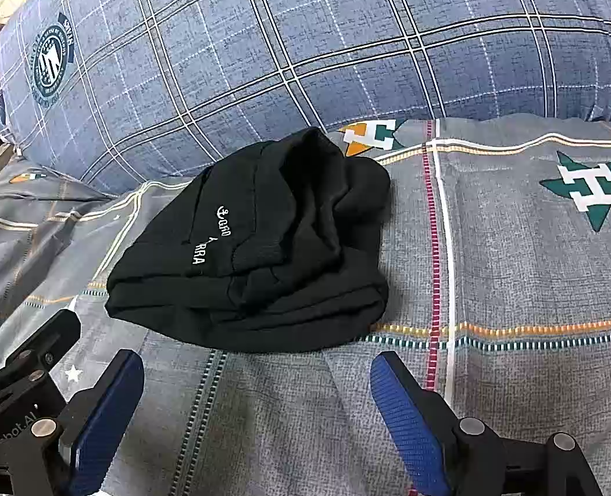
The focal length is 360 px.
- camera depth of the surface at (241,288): 21.5 cm
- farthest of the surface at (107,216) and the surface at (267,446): the surface at (107,216)
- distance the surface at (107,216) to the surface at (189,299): 37.2 cm
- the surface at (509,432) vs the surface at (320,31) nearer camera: the surface at (509,432)
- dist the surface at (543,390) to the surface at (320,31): 40.1 cm
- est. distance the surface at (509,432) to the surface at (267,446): 13.5 cm
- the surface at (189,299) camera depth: 22.0 cm
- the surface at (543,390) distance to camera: 15.0 cm
